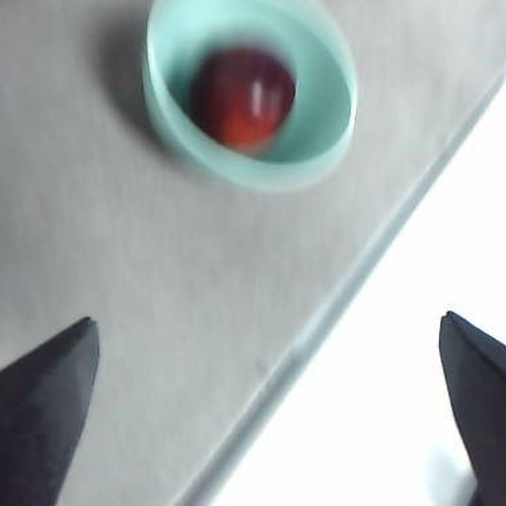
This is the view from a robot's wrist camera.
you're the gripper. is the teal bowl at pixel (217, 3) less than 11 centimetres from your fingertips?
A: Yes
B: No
B
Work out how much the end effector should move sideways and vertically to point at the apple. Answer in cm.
left 1.6 centimetres; up 0.9 centimetres
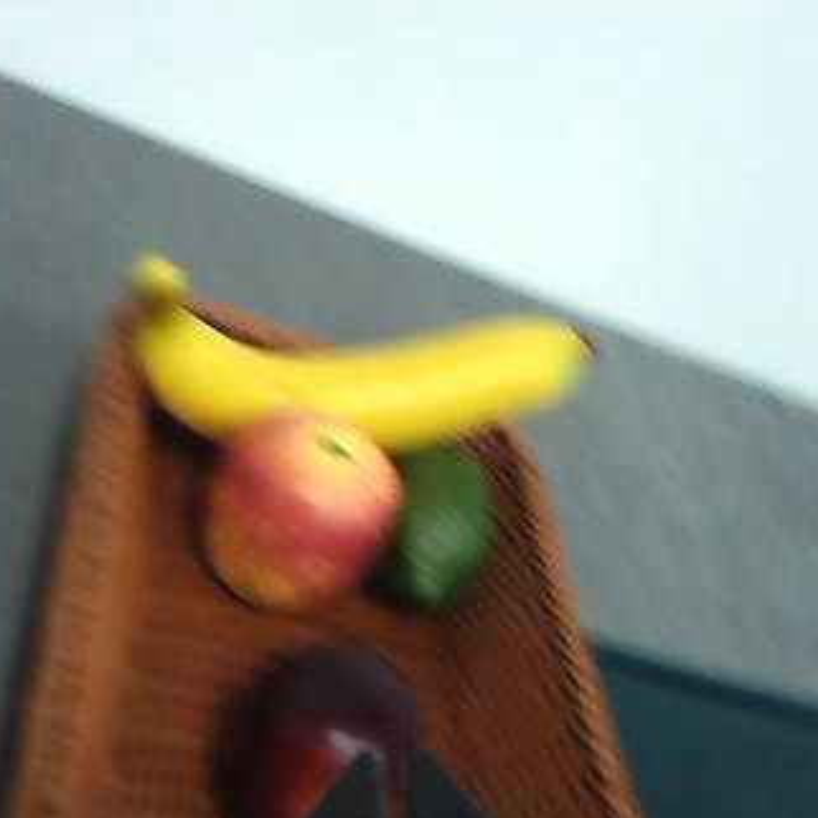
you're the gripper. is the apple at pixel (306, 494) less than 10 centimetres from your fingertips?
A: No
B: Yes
A
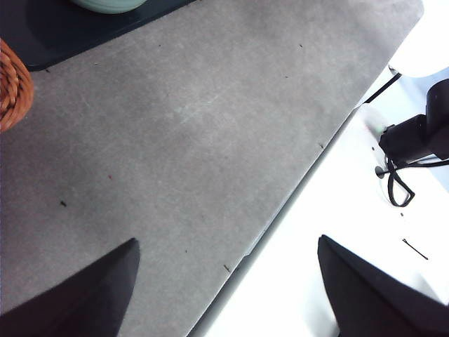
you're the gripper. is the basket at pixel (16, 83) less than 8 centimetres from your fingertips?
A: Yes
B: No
B
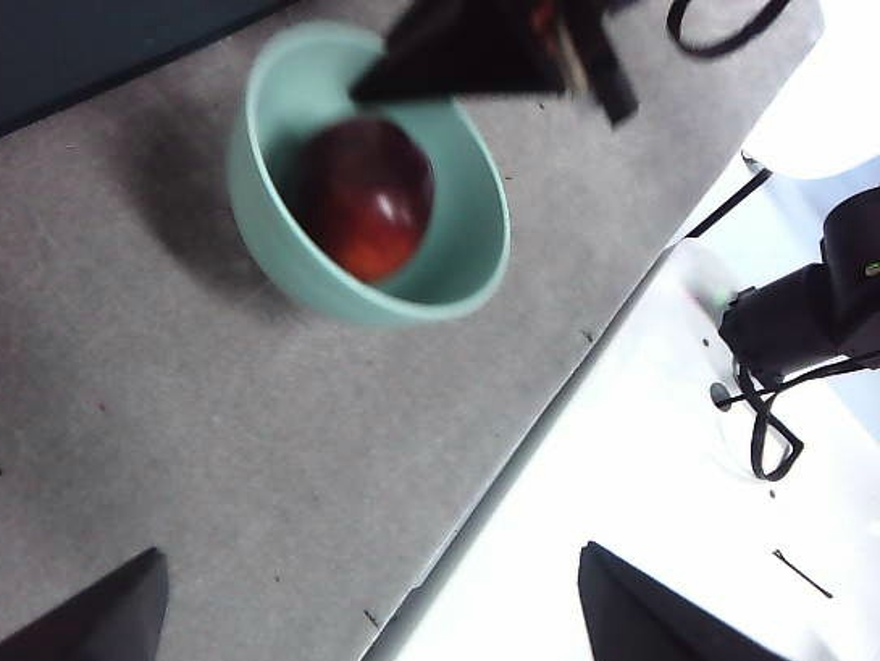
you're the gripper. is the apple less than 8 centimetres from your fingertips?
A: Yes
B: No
B
